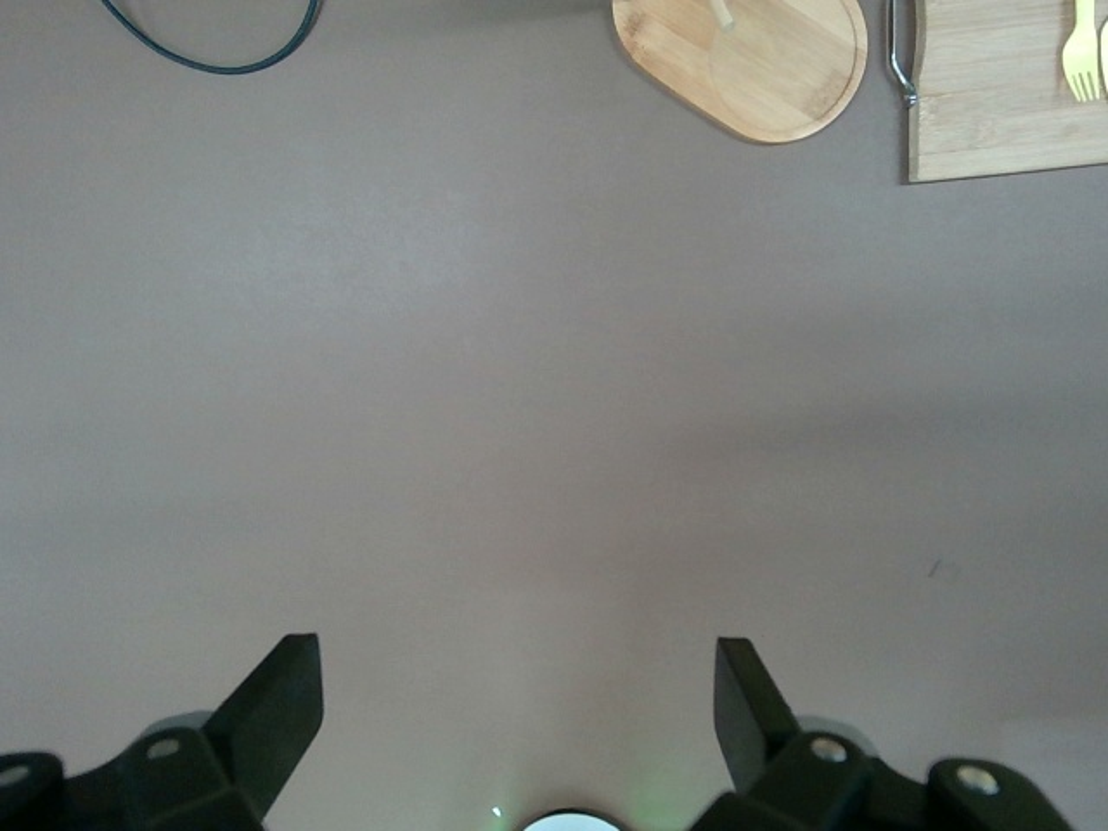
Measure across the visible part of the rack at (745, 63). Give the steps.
Physical span ~ 18.1 cm
Edge pixels: (643, 71), (863, 71)
Span in the image = 863 - 643 = 220 px
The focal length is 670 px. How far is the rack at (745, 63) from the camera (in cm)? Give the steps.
Depth = focal length * physical span / span in the image = 670 * 18.1 / 220 = 55.1 cm
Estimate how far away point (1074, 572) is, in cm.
63.9
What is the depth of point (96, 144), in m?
0.59
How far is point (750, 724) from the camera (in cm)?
12.0
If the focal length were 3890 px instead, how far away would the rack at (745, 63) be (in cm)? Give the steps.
Depth = focal length * physical span / span in the image = 3890 * 18.1 / 220 = 320.0 cm
